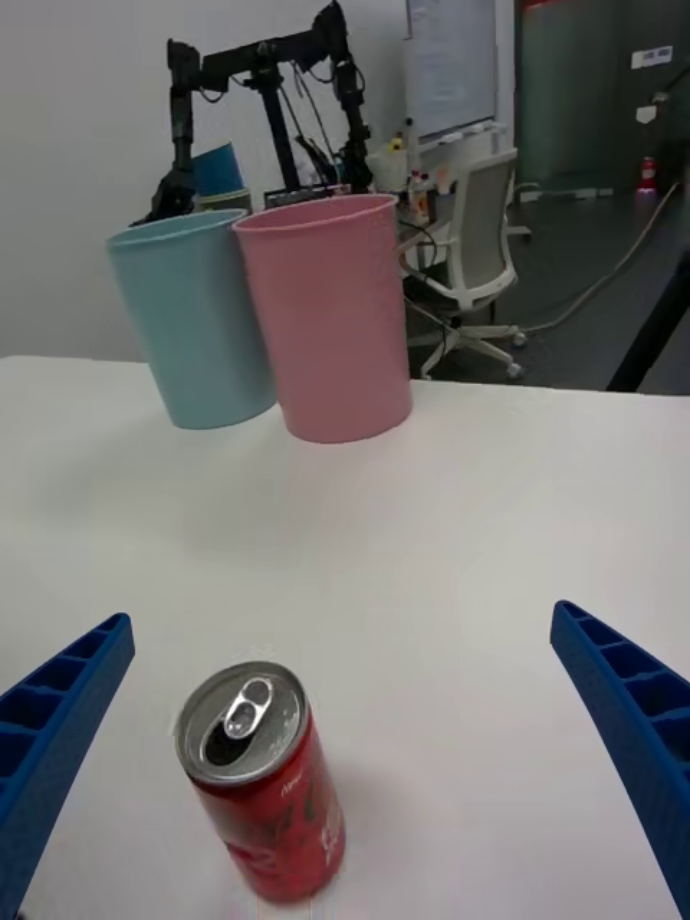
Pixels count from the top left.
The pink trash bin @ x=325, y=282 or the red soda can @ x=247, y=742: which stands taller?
the pink trash bin
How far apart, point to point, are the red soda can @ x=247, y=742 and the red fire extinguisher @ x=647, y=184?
approximately 707.7 centimetres
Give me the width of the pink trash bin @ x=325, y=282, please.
approximately 14.4 centimetres
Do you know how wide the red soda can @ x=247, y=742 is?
approximately 4.6 centimetres
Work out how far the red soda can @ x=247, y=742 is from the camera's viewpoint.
approximately 20.9 centimetres
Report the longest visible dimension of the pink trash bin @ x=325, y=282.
approximately 26.8 centimetres
